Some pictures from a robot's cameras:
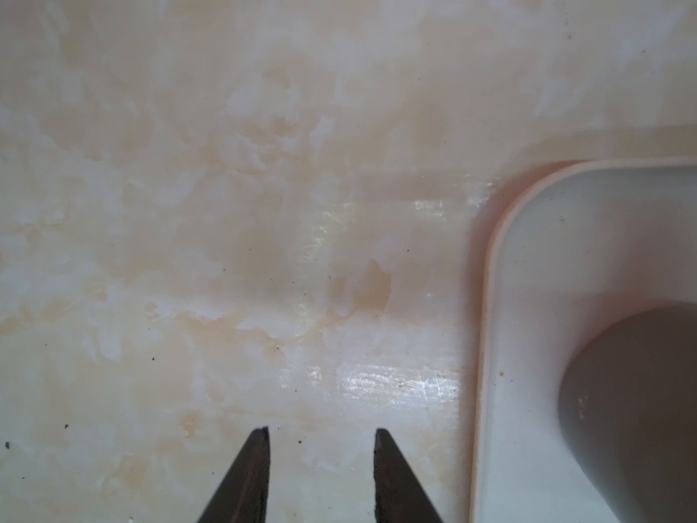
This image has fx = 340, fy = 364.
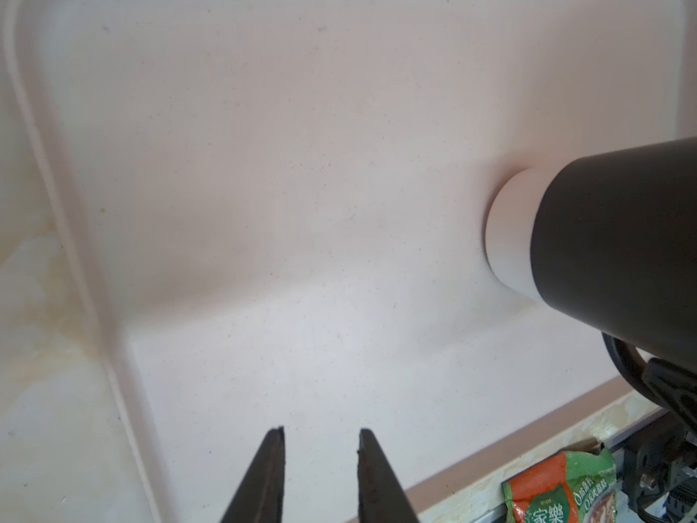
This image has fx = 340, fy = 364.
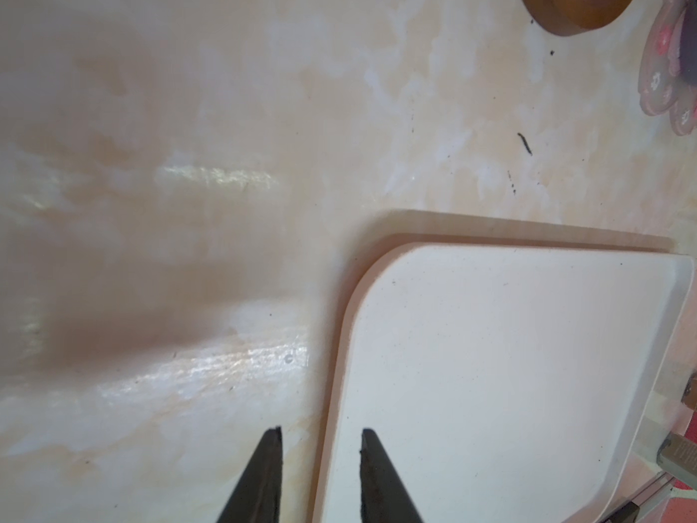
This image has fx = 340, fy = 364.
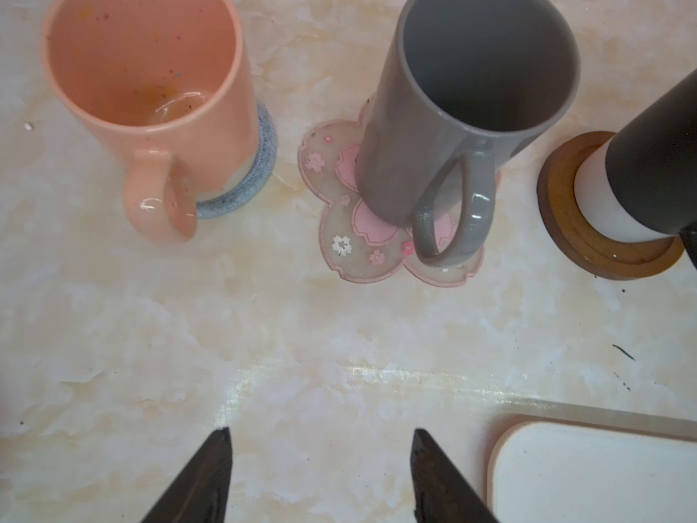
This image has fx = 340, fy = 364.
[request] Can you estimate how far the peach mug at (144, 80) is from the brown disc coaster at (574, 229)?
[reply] around 30.9 cm
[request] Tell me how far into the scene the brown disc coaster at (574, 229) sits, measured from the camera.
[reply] around 25.6 cm
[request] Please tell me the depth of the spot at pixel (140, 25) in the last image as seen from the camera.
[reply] around 17.3 cm
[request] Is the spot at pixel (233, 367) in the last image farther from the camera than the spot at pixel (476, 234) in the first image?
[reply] yes
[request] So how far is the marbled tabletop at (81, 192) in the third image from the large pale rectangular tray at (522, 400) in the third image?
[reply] around 27.1 cm
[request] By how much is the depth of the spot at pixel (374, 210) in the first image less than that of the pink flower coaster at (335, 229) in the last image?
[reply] 10.2 cm
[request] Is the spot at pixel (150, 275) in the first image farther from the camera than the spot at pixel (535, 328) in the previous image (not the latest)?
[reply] no
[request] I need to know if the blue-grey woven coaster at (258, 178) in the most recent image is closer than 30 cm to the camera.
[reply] yes
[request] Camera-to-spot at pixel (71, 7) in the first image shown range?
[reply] around 13.2 cm
